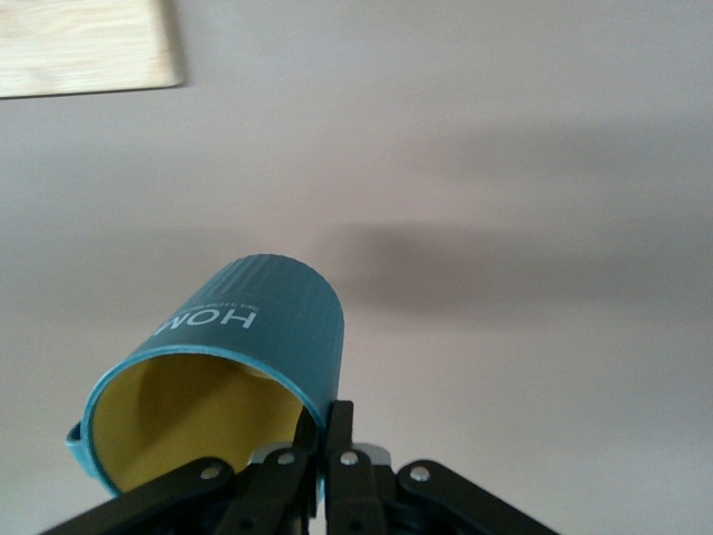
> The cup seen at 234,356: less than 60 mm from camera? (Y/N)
N.
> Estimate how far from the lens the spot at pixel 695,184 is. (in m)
~0.30 m.
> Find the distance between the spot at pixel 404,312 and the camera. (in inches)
~14 in.
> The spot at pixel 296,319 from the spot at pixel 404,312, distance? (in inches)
~9 in.
